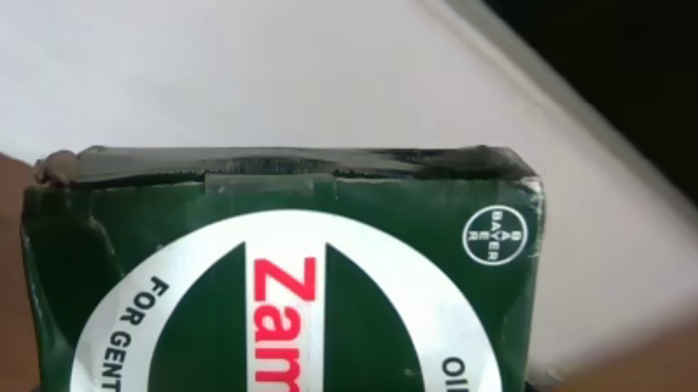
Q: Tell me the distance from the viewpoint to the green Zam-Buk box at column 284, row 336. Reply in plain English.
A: The green Zam-Buk box at column 284, row 336 sits 7.0 cm from the camera.
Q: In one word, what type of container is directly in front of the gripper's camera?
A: Box
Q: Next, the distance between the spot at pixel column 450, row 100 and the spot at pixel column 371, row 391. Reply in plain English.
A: In the real scene, the spot at pixel column 450, row 100 and the spot at pixel column 371, row 391 are separated by 50.8 cm, point to point.
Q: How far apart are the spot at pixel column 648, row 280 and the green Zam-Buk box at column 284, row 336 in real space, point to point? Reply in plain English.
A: Measured point to point, the spot at pixel column 648, row 280 and the green Zam-Buk box at column 284, row 336 are 94.6 cm apart.
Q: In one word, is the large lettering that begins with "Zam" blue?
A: Red
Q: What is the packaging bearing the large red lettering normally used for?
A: Holding a packaged product
